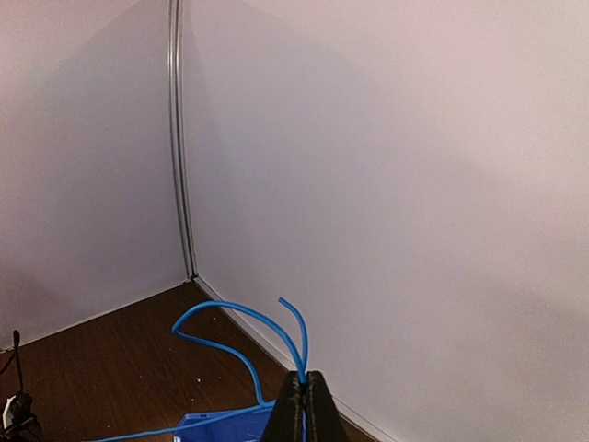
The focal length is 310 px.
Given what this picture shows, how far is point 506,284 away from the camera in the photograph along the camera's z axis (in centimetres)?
30.6

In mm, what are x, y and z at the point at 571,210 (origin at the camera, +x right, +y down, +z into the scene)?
(277, -9, 234)

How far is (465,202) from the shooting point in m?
0.326

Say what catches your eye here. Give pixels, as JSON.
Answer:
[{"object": "cable", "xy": [221, 305]}]

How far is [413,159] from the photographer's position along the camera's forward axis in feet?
1.189

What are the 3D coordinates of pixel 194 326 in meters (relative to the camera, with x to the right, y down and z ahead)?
(-0.280, 0.288, 0.774)

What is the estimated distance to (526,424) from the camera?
0.296m

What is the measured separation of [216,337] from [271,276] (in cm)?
25.1

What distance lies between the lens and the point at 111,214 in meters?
0.769

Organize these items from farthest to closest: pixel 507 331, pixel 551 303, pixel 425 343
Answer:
pixel 425 343
pixel 507 331
pixel 551 303

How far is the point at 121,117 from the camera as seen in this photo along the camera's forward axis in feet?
2.306

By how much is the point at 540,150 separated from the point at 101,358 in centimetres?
92.8

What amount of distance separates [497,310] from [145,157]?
2.852ft

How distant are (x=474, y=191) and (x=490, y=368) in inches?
9.64

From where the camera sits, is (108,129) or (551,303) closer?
(551,303)

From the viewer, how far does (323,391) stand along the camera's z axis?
0.249 ft

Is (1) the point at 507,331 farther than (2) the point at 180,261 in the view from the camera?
No

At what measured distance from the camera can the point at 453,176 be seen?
12.96 inches
